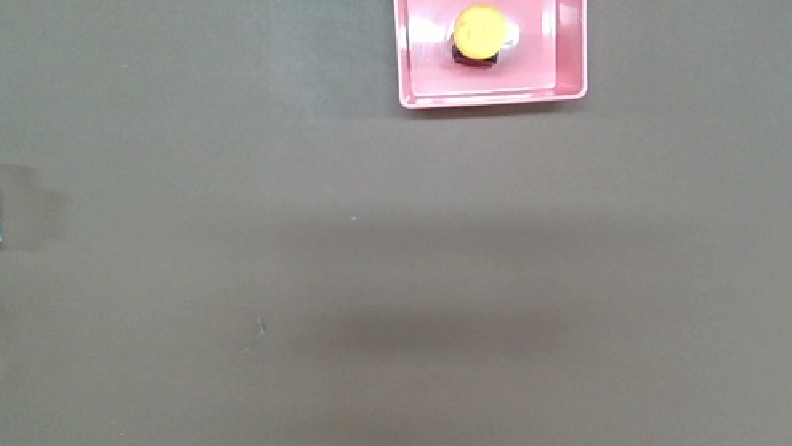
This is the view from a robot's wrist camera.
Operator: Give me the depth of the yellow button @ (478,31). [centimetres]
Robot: 45.2
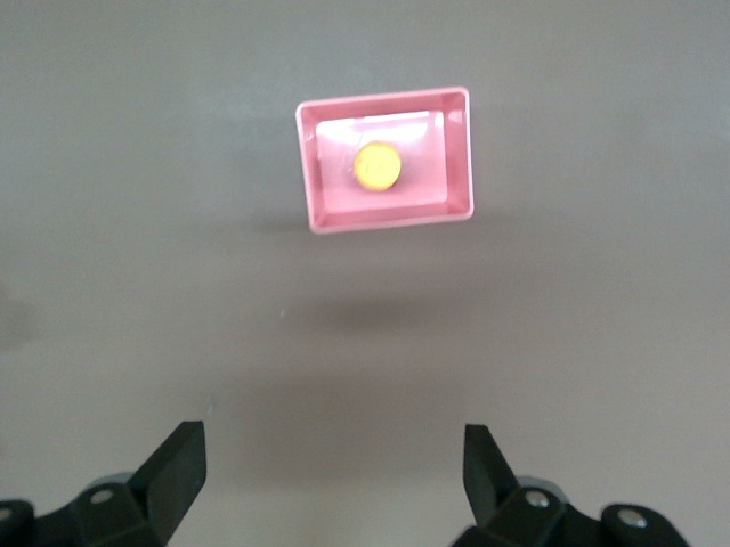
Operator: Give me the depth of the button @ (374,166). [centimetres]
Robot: 36.6
